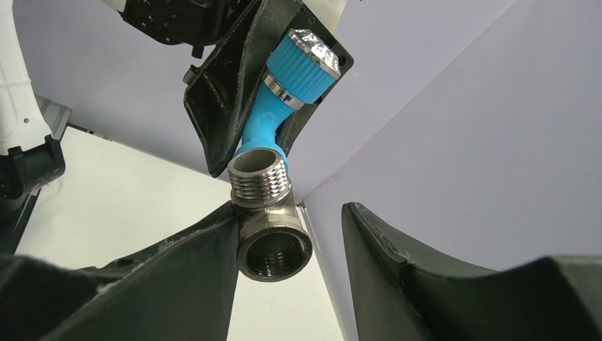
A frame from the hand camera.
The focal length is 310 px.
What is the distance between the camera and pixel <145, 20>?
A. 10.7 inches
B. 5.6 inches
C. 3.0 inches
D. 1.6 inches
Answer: A. 10.7 inches
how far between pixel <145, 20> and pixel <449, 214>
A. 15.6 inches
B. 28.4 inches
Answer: B. 28.4 inches
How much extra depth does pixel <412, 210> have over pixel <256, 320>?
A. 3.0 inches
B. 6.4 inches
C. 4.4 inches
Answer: B. 6.4 inches
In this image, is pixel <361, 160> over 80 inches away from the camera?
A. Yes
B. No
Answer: B. No
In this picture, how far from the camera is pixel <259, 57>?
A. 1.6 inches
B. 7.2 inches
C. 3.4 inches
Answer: B. 7.2 inches
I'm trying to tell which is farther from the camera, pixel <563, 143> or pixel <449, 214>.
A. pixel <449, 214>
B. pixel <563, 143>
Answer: A. pixel <449, 214>
